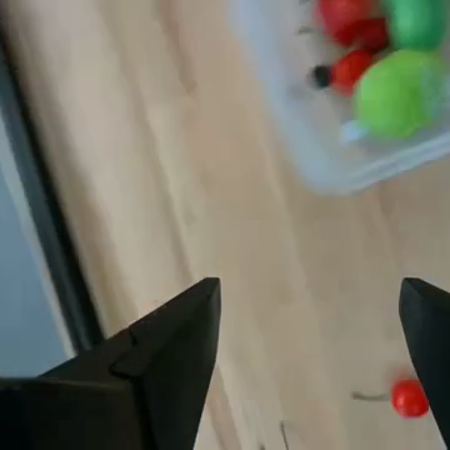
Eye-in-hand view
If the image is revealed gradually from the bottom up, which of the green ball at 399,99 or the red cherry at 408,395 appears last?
the green ball
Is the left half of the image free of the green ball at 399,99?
yes
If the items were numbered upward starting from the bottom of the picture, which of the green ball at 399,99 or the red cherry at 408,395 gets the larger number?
the green ball
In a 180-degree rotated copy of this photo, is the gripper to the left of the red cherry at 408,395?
no
